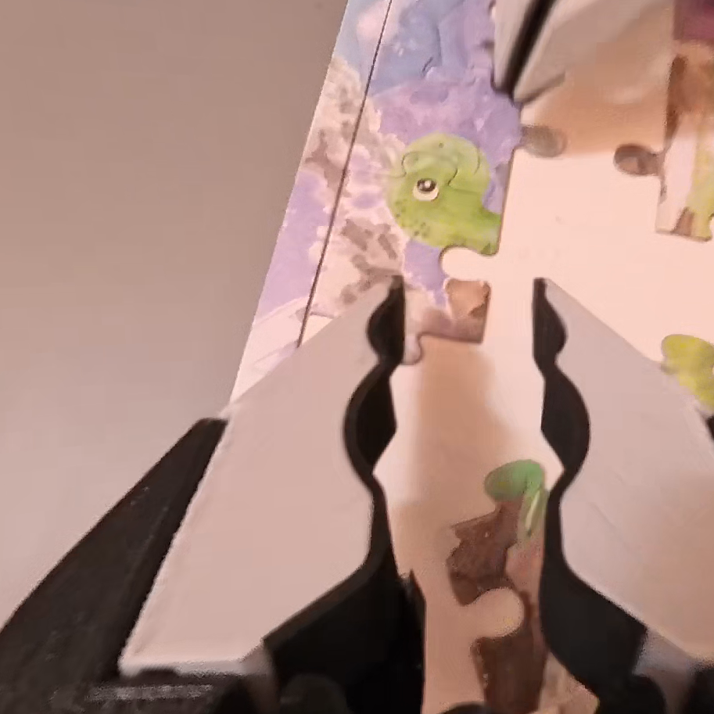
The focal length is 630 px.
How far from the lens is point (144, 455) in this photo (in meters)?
0.170

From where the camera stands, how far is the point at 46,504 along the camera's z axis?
16.9 cm

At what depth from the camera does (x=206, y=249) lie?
185 mm

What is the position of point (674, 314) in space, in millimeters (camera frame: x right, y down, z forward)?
(92, -12, 166)

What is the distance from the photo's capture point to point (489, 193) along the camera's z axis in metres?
0.182

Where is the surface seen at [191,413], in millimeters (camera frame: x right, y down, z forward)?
(-39, 14, 172)

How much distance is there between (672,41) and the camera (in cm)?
19.1

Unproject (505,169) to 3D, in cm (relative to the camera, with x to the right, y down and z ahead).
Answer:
(4.6, -5.7, 18.4)

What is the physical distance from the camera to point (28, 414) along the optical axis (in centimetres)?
17.6

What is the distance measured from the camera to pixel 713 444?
0.081 metres

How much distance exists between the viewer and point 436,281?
176 millimetres

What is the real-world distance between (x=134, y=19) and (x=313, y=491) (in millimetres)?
185

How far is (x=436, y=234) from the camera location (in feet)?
0.590
